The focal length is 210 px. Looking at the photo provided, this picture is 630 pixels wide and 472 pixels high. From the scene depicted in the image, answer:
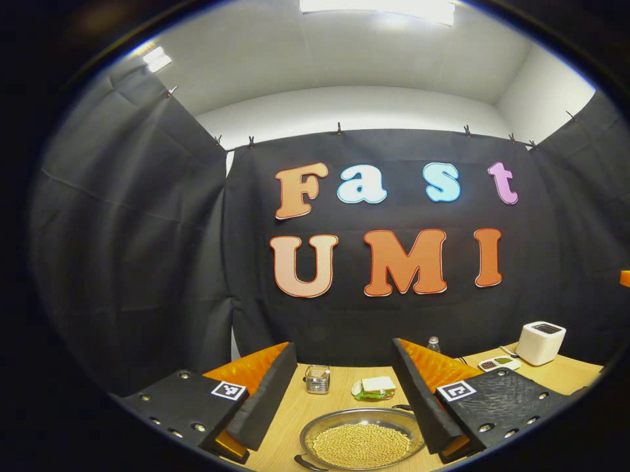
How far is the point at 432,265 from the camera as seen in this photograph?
0.75 metres

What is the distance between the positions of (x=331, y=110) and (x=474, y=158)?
1090mm

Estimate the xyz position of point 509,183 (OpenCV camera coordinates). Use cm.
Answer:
(97.5, -32.3, 68.8)

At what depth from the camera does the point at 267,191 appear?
1075 millimetres

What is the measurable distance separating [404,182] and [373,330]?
0.76 m

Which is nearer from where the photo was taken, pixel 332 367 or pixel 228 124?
pixel 332 367

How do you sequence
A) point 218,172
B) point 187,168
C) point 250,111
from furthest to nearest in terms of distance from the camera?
point 250,111
point 218,172
point 187,168

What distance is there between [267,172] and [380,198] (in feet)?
2.10

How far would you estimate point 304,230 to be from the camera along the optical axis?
959 mm

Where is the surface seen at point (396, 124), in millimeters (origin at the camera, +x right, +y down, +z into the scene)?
(459, -766, 1024)

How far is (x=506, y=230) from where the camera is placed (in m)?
0.67

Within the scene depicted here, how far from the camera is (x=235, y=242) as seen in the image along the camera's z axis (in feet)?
3.47

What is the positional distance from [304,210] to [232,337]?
820 millimetres

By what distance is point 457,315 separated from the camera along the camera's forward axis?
0.67 metres

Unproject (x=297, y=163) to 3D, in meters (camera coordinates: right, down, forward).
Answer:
(-0.102, -0.441, 1.067)

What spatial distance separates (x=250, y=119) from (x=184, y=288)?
1.54m

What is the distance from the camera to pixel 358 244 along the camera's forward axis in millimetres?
867

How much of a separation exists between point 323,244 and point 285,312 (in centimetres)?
40.3

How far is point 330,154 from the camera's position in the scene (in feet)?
3.37

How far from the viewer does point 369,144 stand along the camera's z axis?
0.98 metres

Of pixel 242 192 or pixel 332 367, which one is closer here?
pixel 332 367

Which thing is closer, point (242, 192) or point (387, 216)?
point (387, 216)

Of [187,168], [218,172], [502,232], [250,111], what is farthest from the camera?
[250,111]
